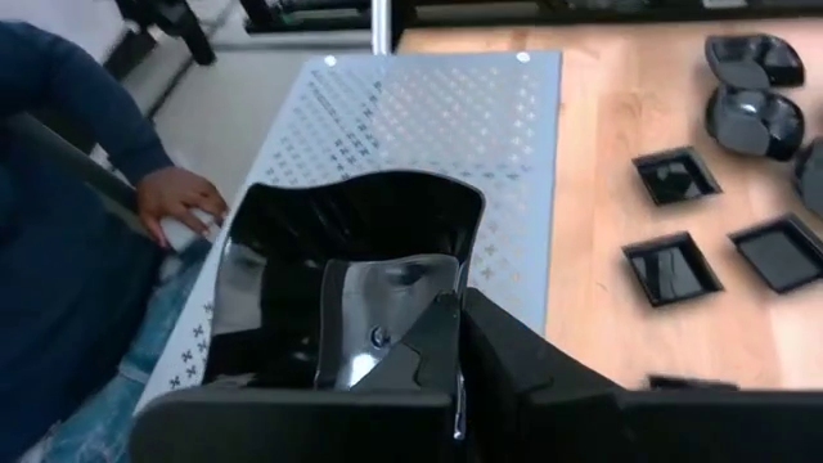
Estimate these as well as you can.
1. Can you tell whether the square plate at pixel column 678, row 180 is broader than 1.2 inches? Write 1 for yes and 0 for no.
1
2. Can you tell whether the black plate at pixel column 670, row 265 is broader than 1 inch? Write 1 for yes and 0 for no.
1
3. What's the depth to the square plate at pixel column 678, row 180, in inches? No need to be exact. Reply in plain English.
The depth is 16 inches.
